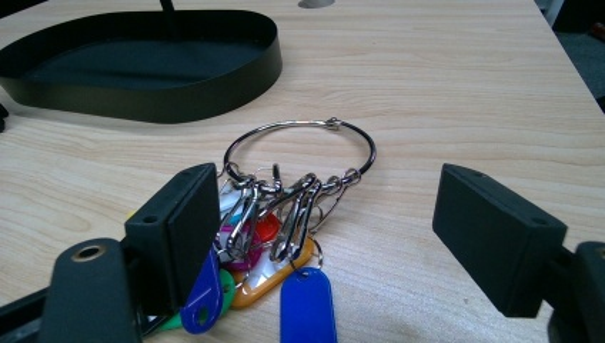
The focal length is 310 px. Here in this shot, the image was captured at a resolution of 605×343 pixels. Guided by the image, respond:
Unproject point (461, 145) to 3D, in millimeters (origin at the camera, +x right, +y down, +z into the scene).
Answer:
(97, -16, 187)

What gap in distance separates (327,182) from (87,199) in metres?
0.149

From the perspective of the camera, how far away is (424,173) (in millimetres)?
174

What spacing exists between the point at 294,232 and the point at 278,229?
11 millimetres

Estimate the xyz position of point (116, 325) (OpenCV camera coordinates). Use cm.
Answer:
(-2.6, 2.1, 4.2)

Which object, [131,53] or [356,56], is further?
[131,53]

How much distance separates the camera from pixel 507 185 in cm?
16.2

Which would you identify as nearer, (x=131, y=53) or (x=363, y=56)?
(x=363, y=56)

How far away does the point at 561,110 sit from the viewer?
201 millimetres

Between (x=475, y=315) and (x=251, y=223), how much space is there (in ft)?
0.326

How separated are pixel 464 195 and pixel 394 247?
67 millimetres

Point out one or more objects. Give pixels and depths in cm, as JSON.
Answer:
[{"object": "tags", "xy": [267, 226], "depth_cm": 14.9}]

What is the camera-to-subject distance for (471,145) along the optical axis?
187mm

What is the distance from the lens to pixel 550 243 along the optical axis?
6.3 cm

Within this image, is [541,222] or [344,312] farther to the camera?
[344,312]

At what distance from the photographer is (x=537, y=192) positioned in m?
0.157

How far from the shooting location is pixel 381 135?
7.95 inches

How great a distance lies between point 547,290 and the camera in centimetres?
6.5
